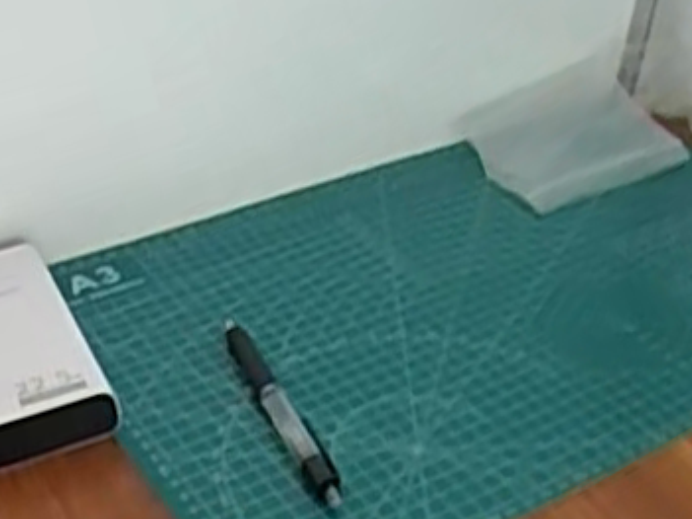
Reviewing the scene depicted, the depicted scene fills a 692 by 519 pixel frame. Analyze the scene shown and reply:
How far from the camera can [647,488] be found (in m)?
0.55

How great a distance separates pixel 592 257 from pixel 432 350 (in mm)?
135

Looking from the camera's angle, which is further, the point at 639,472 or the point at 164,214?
the point at 164,214

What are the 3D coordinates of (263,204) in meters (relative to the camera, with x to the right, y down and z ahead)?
(-0.051, -0.034, 0.774)

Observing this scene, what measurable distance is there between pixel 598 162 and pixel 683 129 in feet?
0.32

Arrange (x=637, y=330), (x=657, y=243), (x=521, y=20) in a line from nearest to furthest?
(x=637, y=330), (x=657, y=243), (x=521, y=20)

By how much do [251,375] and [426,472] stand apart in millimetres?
106

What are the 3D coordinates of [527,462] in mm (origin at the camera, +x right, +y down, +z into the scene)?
(83, 93, 567)

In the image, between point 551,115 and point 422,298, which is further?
point 551,115

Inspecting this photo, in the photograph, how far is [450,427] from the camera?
58.8 cm

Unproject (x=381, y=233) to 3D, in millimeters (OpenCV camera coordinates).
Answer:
(21, -15, 736)

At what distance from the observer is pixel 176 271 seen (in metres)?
0.71

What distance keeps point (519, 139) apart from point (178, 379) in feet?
1.04

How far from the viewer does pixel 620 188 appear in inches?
30.79

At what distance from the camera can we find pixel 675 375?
24.44 inches

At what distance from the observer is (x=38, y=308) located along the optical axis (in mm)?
619

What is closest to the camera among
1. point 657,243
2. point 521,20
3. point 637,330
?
point 637,330

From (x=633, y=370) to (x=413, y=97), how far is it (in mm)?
256

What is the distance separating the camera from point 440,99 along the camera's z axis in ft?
2.65

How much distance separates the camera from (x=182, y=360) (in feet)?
2.07

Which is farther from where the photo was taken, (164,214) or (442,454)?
(164,214)

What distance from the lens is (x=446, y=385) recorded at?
61.3 cm

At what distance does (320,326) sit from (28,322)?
0.15 meters
